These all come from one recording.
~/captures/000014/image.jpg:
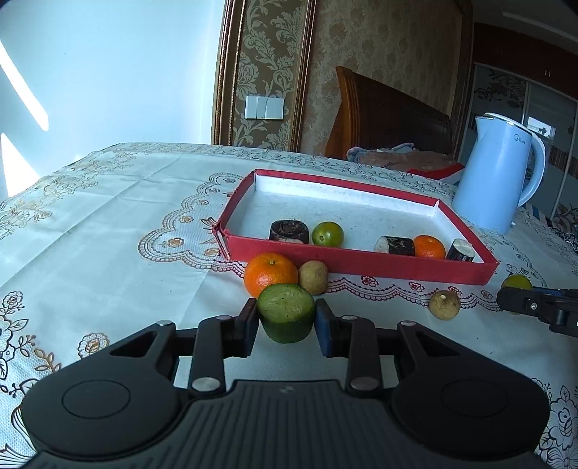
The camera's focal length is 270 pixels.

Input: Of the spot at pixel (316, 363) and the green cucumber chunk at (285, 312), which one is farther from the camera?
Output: the spot at pixel (316, 363)
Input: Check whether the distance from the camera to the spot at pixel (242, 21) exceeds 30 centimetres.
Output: yes
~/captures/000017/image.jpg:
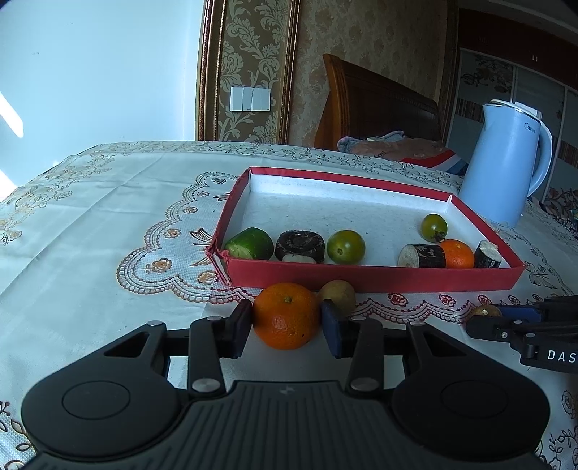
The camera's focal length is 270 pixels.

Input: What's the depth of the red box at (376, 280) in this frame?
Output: 20.1 centimetres
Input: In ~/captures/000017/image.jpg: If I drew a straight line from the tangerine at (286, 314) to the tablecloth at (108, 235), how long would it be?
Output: 21.9 centimetres
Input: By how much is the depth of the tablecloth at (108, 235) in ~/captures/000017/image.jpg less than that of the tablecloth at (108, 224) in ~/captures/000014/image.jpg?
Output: 4.1 centimetres
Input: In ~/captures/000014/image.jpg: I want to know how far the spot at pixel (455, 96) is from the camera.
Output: 212.5 centimetres
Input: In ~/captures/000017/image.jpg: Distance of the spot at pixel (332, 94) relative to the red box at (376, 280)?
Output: 116.7 centimetres
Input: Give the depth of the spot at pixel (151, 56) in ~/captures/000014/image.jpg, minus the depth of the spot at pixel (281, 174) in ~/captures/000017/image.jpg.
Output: 30.5 centimetres
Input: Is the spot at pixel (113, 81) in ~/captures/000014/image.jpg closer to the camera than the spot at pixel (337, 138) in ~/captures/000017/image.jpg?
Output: yes
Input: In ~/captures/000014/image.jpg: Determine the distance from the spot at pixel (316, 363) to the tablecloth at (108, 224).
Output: 28.5 centimetres
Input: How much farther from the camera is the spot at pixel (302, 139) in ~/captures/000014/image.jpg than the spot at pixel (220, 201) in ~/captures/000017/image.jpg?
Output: 89.2 centimetres
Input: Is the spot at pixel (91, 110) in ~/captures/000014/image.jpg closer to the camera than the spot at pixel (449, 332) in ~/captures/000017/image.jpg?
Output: no
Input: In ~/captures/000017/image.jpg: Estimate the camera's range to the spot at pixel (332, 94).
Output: 111.5 centimetres
